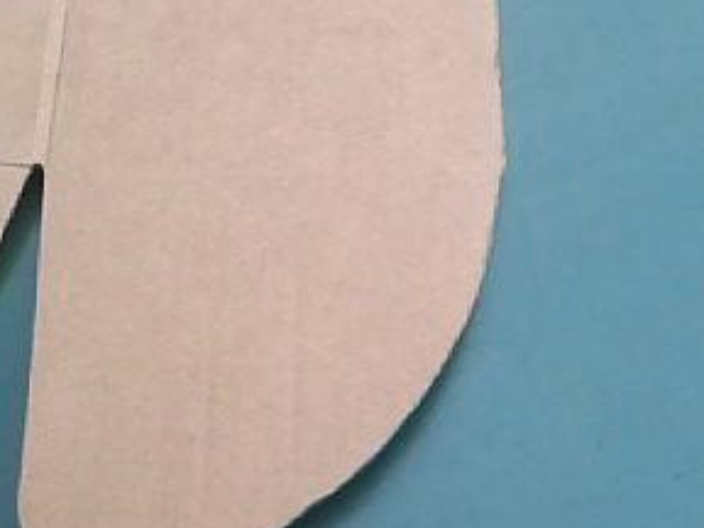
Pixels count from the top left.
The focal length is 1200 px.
I want to know how far the surface at [206, 52] is from the camera. Answer in a sentence.
The range from the camera to the surface at [206, 52] is 24 centimeters.
Which of the surface at [495, 497] or the surface at [651, 15] is the shorter distance from the camera? Answer in a sentence.
Comparing the surface at [495, 497] and the surface at [651, 15], the smaller distance from the camera belongs to the surface at [495, 497].
Range to the surface at [389, 135]? Answer in a sentence.
The estimated depth of the surface at [389, 135] from the camera is 24 centimeters.
Taking depth into account, what's the distance between the surface at [206, 52] and the surface at [495, 497]? Answer in a sentence.
Going straight from the surface at [206, 52] to the surface at [495, 497] covers 10 centimeters.
Estimate the distance from the camera to the surface at [243, 116]. Answer in a sentence.
The surface at [243, 116] appears at a camera distance of 24 centimeters.
How far away from the viewer does the surface at [314, 111] sit? Answer in a sentence.
The range from the camera to the surface at [314, 111] is 24 centimeters.
